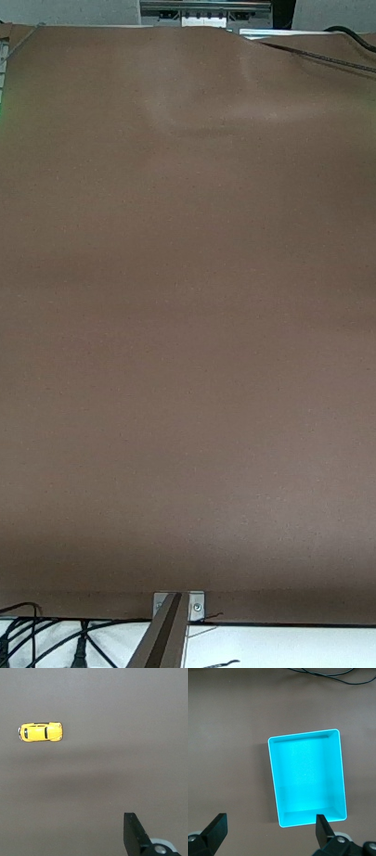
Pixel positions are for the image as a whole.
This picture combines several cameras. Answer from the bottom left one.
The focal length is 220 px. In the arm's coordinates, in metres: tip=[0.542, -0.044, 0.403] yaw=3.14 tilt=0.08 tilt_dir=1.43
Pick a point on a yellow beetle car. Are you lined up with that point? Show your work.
Yellow beetle car: at (41, 731)
Going straight down, the gripper lands at: (71, 731)
Gap right in the image ~ -0.073 m
Gap up in the image ~ 0.005 m
Image right, in the arm's axes = (cos(yaw), sin(yaw)) = (cos(3.14), sin(3.14)) = (-1.000, 0.002)
Image up, in the arm's axes = (-sin(yaw), cos(yaw)) = (-0.002, -1.000)
Move = gap right * image right + gap up * image up = -0.073 * (-1.000, 0.002) + 0.005 * (-0.002, -1.000) = (0.073, -0.005) m
New position = tip + move = (0.542, -0.044) + (0.073, -0.005) = (0.615, -0.049) m
Distance to move = sqrt(0.073**2 + (-0.005)**2) = 0.073 m
Lined up (within 0.02 m)? 0.073 >= 0.02, so no
